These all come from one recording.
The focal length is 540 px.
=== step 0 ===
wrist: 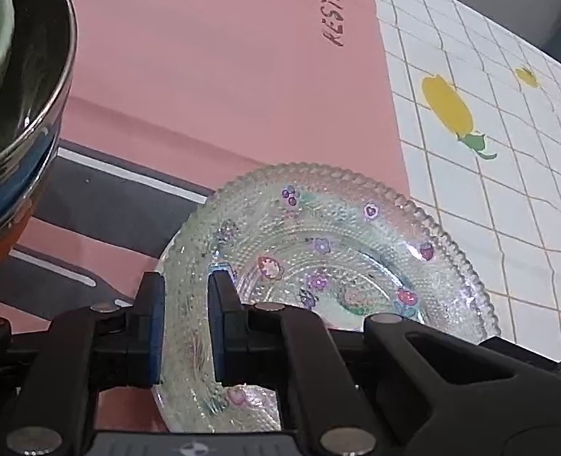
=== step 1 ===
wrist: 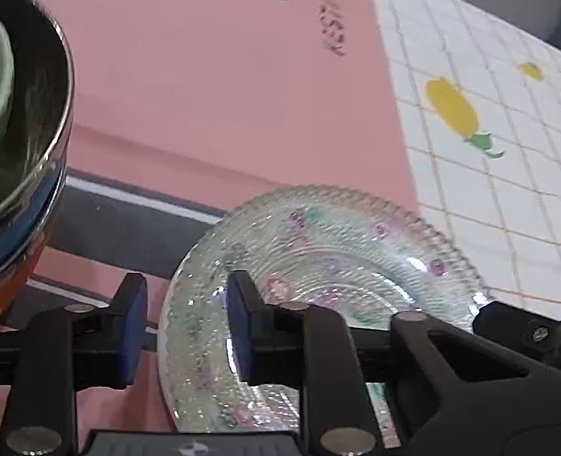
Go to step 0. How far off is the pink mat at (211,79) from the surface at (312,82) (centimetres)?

6.9

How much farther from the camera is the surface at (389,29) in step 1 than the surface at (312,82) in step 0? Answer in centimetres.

9.8

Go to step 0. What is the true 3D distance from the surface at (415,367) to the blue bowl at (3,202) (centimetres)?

9.0

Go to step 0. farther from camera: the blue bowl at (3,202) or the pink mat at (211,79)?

pink mat

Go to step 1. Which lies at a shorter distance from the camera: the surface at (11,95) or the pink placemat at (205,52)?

surface at (11,95)

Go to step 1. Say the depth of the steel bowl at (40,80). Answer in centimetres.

12.4

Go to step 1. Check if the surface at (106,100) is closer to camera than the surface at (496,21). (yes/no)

yes

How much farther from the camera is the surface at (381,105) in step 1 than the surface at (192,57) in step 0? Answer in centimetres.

6.2

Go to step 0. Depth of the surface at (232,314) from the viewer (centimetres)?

11.3

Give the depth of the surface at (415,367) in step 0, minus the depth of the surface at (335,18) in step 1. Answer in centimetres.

-30.3

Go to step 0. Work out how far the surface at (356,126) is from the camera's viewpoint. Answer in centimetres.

30.8

